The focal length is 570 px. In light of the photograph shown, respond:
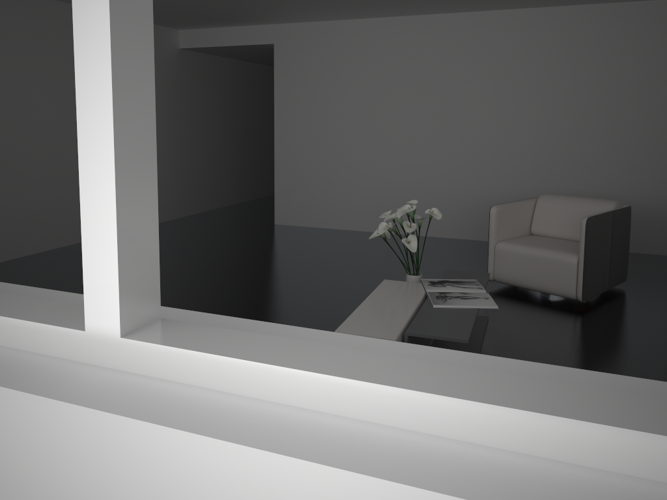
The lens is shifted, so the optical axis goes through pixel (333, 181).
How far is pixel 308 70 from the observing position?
6955mm

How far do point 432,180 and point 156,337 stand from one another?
5.71 meters

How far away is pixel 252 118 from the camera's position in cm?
947

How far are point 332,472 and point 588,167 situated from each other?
5422 millimetres

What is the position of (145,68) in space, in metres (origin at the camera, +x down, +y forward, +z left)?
(-0.20, 1.03, 0.34)

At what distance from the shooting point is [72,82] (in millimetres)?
5972

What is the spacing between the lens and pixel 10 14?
5270mm

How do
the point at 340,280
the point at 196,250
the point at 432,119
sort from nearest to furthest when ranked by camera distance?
the point at 340,280, the point at 196,250, the point at 432,119

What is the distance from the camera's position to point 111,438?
146 cm

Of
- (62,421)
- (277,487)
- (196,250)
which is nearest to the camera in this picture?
(277,487)

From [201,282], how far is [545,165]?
3734 mm

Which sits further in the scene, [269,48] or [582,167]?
[269,48]

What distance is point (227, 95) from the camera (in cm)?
872

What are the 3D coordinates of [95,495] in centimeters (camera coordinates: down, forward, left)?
(82, 150, 62)

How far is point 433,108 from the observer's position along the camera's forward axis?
254 inches

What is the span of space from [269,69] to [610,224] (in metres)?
6.91

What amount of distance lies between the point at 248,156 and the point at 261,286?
5.06m

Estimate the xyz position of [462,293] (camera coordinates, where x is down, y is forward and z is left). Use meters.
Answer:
(0.65, 3.28, -0.74)

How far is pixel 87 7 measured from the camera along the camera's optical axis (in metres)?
0.96

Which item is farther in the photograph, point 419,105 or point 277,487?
point 419,105

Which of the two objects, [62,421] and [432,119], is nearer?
[62,421]

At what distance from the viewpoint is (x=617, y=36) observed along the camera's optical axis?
5.71 m

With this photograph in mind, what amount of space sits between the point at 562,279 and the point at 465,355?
334cm
